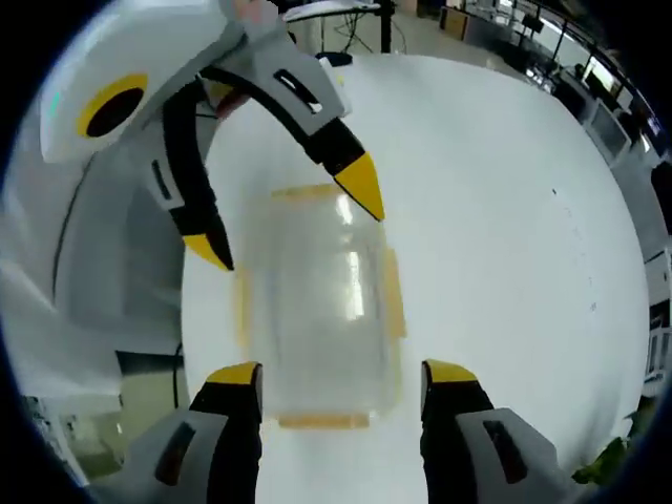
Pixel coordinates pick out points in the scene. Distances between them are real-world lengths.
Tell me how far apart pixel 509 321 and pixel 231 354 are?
0.312m

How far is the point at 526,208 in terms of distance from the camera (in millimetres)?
230

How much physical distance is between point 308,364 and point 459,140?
1.211ft

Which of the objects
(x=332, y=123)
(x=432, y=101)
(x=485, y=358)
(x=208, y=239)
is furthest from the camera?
(x=432, y=101)

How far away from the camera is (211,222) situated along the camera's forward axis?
131 mm

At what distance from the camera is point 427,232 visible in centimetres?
23.1

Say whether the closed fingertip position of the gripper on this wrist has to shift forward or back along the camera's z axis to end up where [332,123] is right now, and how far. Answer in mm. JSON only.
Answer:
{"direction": "back", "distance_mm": 46}

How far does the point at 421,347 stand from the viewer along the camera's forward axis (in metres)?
0.194

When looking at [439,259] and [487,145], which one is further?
[487,145]

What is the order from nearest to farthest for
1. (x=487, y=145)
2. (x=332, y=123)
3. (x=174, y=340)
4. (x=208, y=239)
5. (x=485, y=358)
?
(x=332, y=123) → (x=208, y=239) → (x=485, y=358) → (x=174, y=340) → (x=487, y=145)

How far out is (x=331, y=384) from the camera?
0.624 feet

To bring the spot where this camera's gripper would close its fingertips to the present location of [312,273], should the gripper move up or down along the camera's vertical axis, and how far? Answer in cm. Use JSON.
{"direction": "up", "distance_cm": 4.0}

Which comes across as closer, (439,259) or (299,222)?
(439,259)

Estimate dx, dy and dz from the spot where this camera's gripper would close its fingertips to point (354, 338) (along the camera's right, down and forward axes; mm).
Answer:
(4, 21, 76)

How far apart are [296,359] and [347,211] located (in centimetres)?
16.7

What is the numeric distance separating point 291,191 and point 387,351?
21.2 cm

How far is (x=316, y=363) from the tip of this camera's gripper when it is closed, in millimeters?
91

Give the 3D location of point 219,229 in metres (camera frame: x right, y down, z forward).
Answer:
(-0.084, -0.021, 0.140)

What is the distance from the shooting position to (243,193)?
0.270 metres

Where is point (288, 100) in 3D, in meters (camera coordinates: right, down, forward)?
(-0.020, -0.064, 0.071)

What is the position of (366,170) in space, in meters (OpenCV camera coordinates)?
(0.013, -0.042, 0.100)

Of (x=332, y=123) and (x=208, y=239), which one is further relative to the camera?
(x=208, y=239)

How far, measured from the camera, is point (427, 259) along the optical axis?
22.1 centimetres

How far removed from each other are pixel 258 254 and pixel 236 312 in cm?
6.9

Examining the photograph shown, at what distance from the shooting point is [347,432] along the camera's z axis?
0.565ft

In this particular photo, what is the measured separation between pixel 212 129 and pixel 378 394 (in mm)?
516

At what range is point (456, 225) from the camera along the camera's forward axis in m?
0.231
